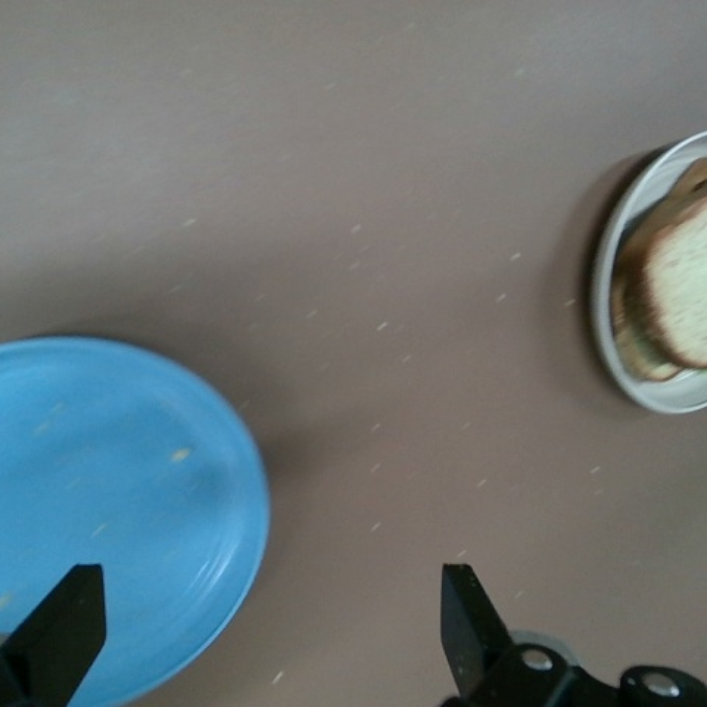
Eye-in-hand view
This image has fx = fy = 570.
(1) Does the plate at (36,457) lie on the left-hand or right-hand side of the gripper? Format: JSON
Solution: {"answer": "left"}
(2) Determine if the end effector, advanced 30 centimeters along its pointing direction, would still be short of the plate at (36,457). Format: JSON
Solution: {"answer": false}
